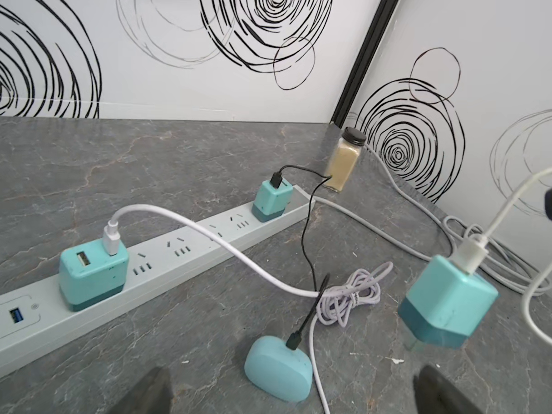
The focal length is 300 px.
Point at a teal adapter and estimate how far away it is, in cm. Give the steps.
Pixel: (91, 270)
Endpoints: (84, 243), (103, 299)
Size in pixels = √((103 − 84)² + (299 − 243)²) = 59 px
Physical size ≈ 4.5 cm
Depth = focal length × physical size / size in pixels = 300 × 4.5 / 59 = 22.9 cm
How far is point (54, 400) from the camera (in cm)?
21.5
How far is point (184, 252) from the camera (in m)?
0.311
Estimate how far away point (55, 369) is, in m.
0.228
